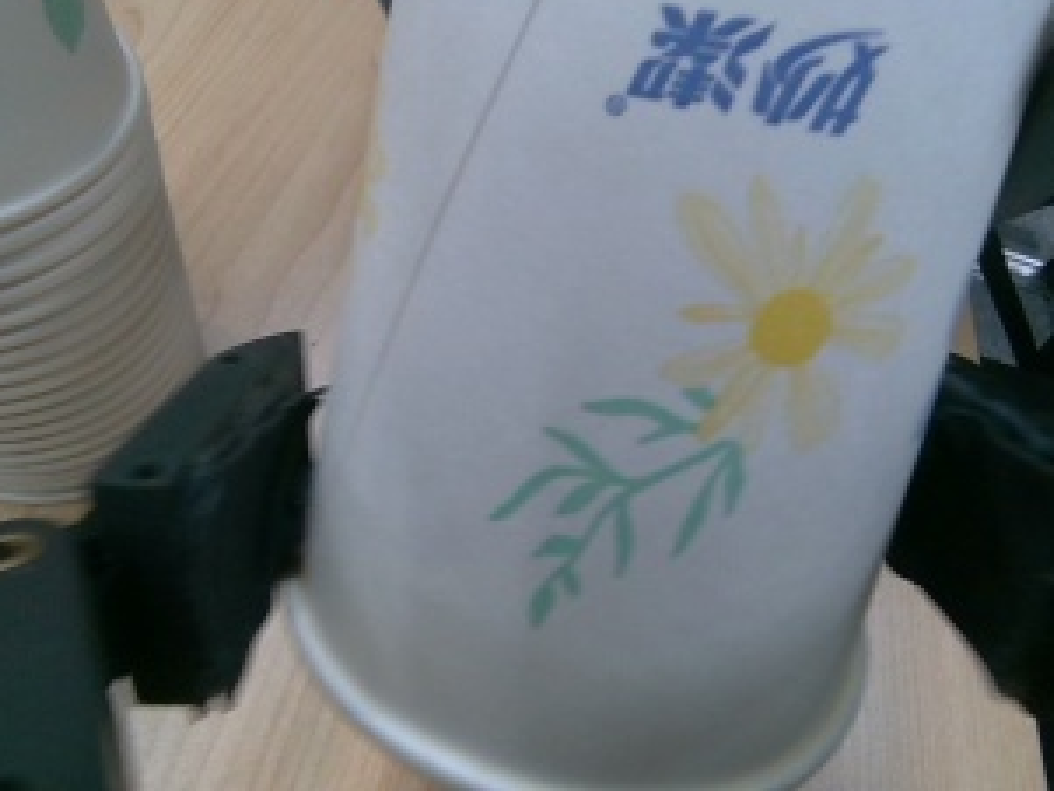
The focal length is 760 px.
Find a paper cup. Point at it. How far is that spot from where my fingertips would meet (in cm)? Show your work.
Where the fingertips would meet: pixel (571, 384), depth ≈ 11.2 cm
Paper cup: pixel (625, 421), depth ≈ 6.4 cm
Ahead = object depth - fingertip depth = 6.4 - 11.2 = -4.8 cm
Right of the fingertips ≈ 0.0 cm
Down from the fingertips ≈ 0.2 cm
Straight-line distance = √(ahead² + right² + down²) = √((-4.8)² + 0.0² + 0.2²) = 4.8 cm
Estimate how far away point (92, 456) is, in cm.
18.0
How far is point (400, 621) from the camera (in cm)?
7.5
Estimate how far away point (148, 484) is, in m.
0.07
